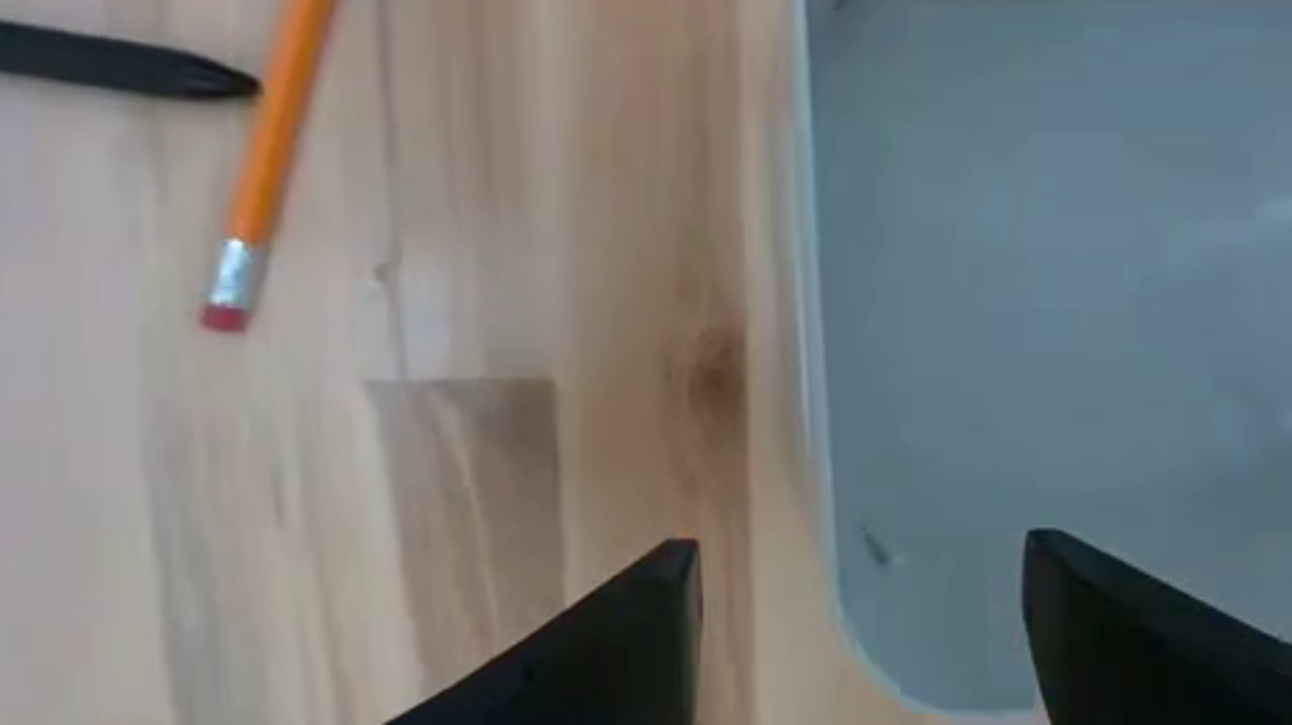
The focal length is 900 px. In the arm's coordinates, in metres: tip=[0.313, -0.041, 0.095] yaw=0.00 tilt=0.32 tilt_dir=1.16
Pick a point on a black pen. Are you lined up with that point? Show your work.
Black pen: at (159, 62)
Spot straight below the gripper: (762, 472)
Offset right in the image ≈ -0.124 m
Offset up in the image ≈ 0.087 m
Image right, in the arm's axes = (cos(yaw), sin(yaw)) = (cos(0.00), sin(0.00)) = (1.000, 0.000)
Image up, in the arm's axes = (-sin(yaw), cos(yaw)) = (0.000, 1.000)
Move = offset right · image right + offset up · image up = -0.124 · (1.000, 0.000) + 0.087 · (0.000, 1.000) = (-0.124, 0.087) m
New position = tip + move = (0.313, -0.041) + (-0.124, 0.087) = (0.189, 0.046) m
Distance to move = √((-0.124)² + 0.087²) = 0.151 m
Lined up (within 0.02 m)? 0.151 ≥ 0.02, so no
